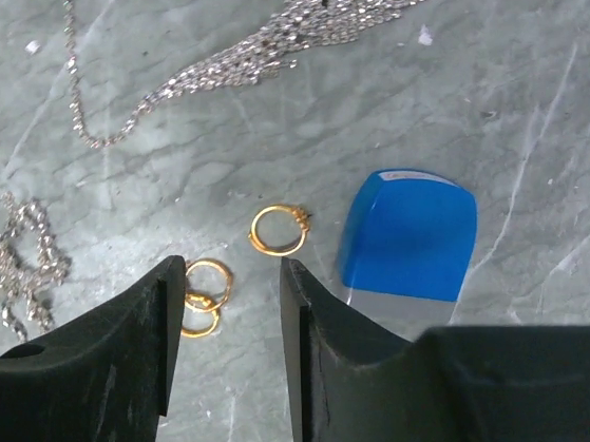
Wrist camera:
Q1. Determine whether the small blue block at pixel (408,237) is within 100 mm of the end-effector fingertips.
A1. Yes.

